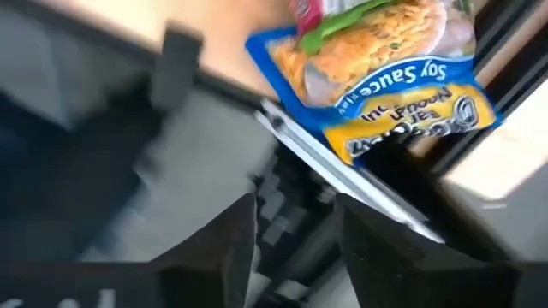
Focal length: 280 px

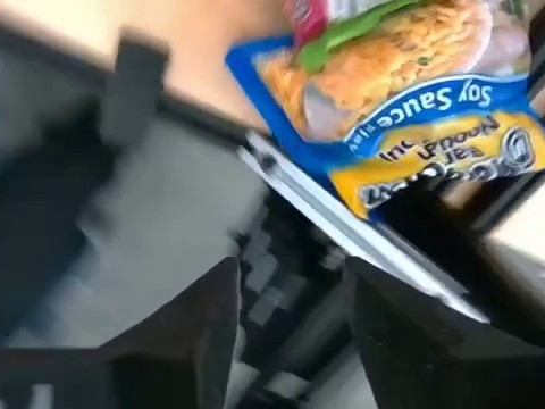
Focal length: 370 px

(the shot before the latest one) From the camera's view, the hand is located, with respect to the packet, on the left.
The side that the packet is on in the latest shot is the right.
